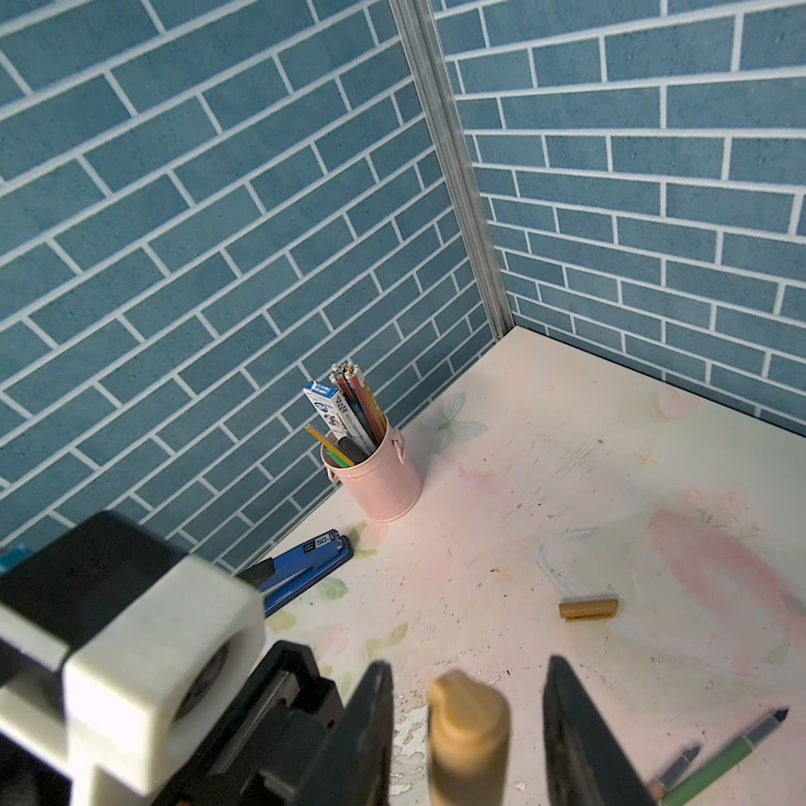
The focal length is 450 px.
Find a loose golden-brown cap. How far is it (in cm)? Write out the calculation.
Pixel: (589, 610)
Edges: (559, 612), (619, 606)
Size in the image = √((619 − 559)² + (612 − 606)²) = 60 px
Real size ≈ 5.9 cm
Distance from the camera = focal length × real size ÷ size in the image = 450 × 5.9 ÷ 60 = 44.2 cm
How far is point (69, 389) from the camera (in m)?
0.476
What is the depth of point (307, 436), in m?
0.682
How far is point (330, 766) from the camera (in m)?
0.067
